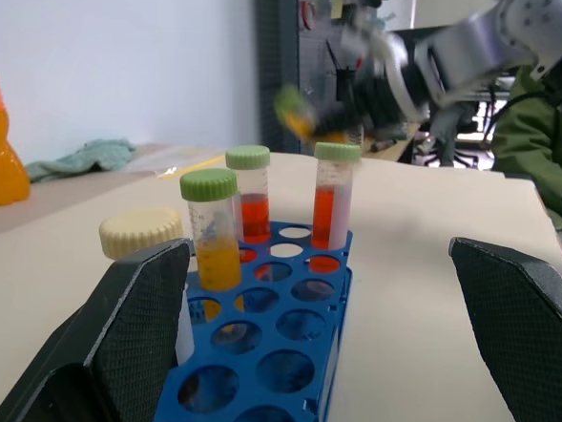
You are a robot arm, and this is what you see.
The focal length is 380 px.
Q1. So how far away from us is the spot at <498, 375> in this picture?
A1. 7.8cm

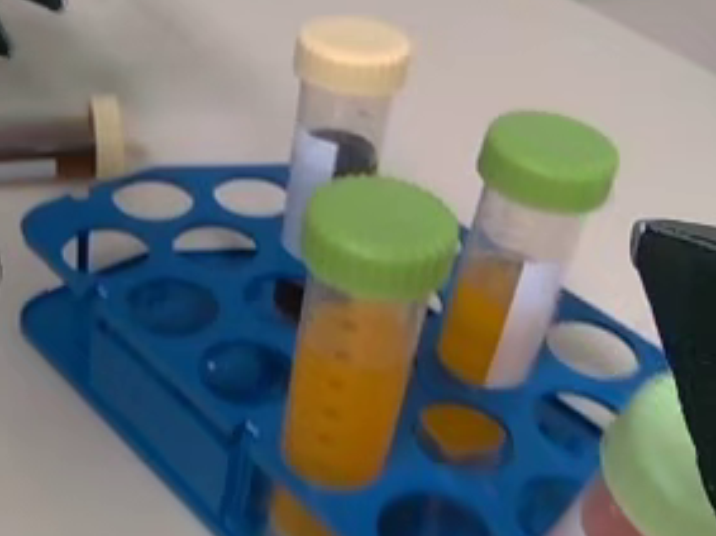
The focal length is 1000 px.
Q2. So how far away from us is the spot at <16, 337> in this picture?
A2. 33.5cm

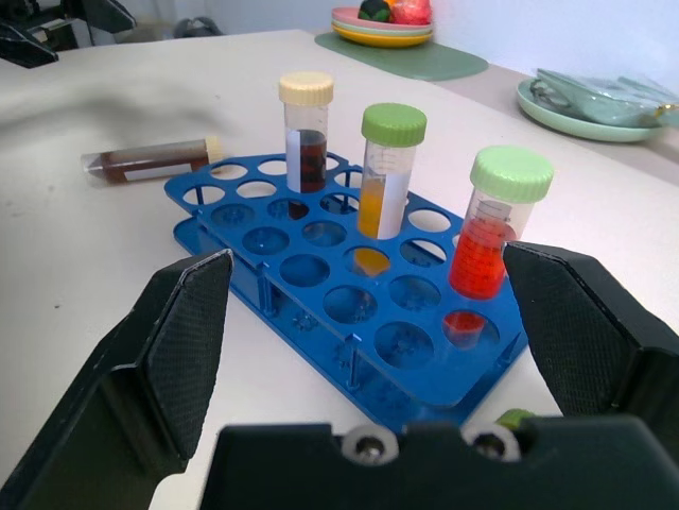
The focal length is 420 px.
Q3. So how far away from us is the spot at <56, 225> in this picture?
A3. 32.1cm

